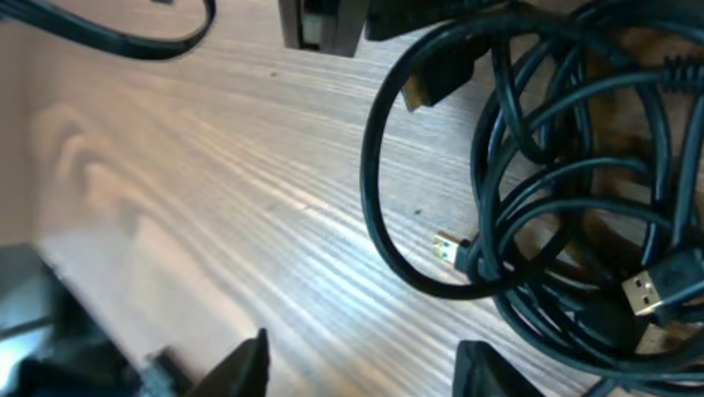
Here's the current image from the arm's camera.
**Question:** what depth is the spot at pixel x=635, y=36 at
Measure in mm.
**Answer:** approximately 167 millimetres

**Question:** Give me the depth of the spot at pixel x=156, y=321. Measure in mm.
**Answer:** approximately 478 millimetres

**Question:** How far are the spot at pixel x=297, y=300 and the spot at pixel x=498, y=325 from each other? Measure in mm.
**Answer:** approximately 143 millimetres

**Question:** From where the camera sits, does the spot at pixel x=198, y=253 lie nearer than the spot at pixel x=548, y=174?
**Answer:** no

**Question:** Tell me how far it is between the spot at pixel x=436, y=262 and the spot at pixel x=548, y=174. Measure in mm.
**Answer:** approximately 83 millimetres

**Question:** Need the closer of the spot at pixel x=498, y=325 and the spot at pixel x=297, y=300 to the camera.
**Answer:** the spot at pixel x=498, y=325

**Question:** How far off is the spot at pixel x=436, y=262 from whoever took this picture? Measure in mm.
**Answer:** approximately 242 millimetres

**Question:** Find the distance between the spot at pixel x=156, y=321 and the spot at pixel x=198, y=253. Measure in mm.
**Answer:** approximately 123 millimetres

